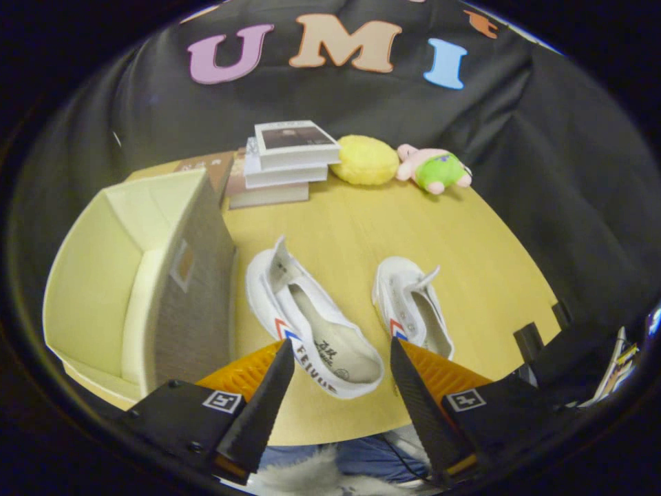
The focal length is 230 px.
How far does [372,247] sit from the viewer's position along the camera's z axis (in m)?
0.380

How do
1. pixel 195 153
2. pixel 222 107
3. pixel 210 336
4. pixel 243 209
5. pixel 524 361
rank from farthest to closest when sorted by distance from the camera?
pixel 195 153 > pixel 222 107 > pixel 243 209 > pixel 524 361 > pixel 210 336

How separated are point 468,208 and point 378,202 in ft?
0.882

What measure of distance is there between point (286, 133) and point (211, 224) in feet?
1.230

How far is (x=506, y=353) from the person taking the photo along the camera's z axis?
0.248 m

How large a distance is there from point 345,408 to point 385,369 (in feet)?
0.254

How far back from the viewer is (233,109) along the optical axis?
0.614m

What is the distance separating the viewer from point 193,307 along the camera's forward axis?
172 millimetres

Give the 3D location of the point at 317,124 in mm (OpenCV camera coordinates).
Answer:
(-60, -529, 724)

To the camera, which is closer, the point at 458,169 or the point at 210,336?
the point at 210,336

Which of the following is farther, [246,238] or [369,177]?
[369,177]

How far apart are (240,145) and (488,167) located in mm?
1115

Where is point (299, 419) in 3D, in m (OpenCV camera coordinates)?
(-0.042, 0.226, 0.185)

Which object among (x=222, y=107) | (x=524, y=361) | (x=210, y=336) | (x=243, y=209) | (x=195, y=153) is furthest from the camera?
(x=195, y=153)

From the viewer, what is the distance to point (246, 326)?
26.4cm

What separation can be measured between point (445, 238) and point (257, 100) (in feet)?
2.604

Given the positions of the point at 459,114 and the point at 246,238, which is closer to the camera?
the point at 246,238

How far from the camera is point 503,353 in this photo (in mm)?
248

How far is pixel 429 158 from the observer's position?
0.497 meters

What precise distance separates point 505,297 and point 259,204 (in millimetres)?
528

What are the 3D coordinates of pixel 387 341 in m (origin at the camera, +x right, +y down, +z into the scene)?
(0.074, 0.141, 0.267)

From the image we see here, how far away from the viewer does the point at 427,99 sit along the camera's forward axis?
62.2 cm

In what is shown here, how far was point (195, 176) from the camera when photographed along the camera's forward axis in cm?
22.8
